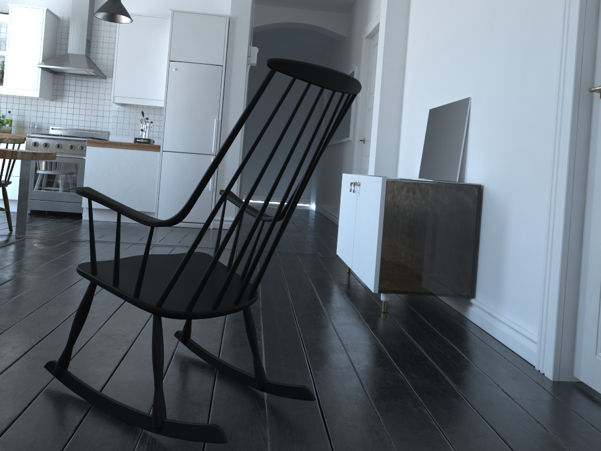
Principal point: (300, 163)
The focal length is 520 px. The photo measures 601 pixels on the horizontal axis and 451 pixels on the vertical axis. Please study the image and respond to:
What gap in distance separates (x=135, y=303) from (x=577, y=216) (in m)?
1.65

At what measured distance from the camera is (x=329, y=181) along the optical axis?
8.25 meters

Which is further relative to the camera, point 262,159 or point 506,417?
point 262,159

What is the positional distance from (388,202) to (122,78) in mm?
3926

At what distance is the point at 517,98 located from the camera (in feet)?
8.20

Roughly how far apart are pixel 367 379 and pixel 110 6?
460 cm

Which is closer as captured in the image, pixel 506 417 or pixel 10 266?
pixel 506 417

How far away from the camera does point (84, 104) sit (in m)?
6.39

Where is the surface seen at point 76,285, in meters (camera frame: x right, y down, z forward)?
(-1.25, 0.68, 2.88)

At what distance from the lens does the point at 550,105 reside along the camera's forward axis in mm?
2213

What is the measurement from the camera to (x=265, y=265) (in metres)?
1.58

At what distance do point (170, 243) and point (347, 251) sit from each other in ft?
5.69

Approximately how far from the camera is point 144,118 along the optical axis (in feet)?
19.4

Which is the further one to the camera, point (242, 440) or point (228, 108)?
point (228, 108)

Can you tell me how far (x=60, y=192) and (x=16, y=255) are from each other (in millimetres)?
2313

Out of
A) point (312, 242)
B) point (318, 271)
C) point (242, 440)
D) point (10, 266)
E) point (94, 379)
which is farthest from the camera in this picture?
point (312, 242)

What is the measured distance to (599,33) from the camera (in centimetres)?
201

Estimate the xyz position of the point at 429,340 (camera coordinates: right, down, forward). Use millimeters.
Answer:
(597, 814, 2385)

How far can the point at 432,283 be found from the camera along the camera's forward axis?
8.06 m

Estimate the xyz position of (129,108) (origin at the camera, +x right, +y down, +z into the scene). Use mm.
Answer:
(-2087, -670, 6306)

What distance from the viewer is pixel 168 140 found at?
5.65 m

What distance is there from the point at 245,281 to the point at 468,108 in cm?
201

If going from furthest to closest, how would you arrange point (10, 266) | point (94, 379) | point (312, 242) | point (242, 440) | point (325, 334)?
point (312, 242) → point (10, 266) → point (325, 334) → point (94, 379) → point (242, 440)
